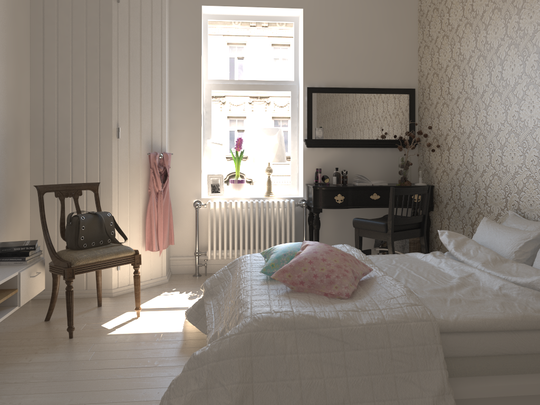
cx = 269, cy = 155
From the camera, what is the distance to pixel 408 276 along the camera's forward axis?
234 centimetres

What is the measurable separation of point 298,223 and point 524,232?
2209 mm

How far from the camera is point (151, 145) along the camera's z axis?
3882 mm

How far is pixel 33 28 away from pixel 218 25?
1706mm

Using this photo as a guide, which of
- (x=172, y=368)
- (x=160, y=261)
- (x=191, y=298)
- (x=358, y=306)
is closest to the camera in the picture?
(x=358, y=306)

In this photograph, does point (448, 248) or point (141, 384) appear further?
point (448, 248)

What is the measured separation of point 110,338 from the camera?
276 centimetres

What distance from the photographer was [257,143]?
4356 mm

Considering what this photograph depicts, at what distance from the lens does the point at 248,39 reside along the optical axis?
4635 mm

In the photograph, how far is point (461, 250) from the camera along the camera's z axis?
2.64 m

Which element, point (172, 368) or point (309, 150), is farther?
point (309, 150)

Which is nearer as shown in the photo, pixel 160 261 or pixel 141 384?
pixel 141 384

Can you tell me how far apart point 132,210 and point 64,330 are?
1080mm

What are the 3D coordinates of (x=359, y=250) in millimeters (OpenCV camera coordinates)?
(515, 545, 2665)

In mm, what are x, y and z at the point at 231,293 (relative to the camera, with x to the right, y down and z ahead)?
(-190, 686, 2309)

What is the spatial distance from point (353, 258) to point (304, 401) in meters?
0.72

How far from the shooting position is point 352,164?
14.6 feet

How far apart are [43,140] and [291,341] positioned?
9.01 ft

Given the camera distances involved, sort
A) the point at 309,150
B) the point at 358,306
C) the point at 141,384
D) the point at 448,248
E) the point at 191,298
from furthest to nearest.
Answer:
the point at 309,150 > the point at 191,298 > the point at 448,248 > the point at 141,384 > the point at 358,306

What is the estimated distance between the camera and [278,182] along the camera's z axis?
4.63 meters

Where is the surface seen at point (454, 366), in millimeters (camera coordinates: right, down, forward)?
(677, 773, 1703)

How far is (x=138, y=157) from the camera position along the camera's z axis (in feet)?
12.4

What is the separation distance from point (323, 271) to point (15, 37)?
9.04 feet
